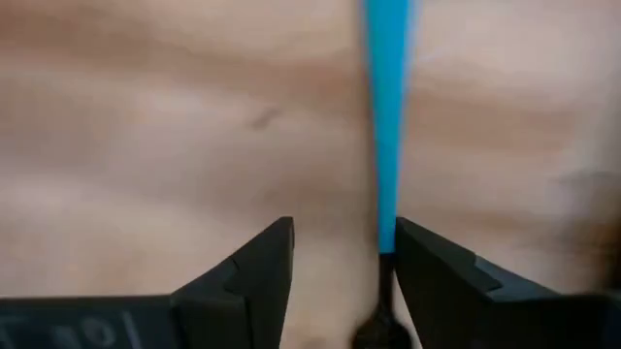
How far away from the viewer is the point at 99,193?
0.325 feet

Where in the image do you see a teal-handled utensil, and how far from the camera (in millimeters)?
(389, 126), 84 millimeters

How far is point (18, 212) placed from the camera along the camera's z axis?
103mm

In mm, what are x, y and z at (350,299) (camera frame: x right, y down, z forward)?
(11, 41, 103)

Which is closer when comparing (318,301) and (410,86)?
(410,86)

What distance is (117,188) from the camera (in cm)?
9.8

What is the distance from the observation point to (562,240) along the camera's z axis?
3.60 inches

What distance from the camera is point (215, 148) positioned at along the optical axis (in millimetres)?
92

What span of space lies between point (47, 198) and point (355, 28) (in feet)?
0.36

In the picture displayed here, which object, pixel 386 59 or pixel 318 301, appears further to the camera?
pixel 318 301

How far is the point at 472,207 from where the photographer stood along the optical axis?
0.09 metres

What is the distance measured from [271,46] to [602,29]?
0.08m

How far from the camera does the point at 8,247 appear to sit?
4.23 inches

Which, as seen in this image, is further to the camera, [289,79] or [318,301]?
[318,301]

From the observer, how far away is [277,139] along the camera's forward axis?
0.09 metres

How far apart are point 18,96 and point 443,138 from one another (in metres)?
0.12

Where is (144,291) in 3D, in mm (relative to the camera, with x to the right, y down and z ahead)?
(-60, 41, 109)

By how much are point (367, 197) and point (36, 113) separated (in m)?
0.10
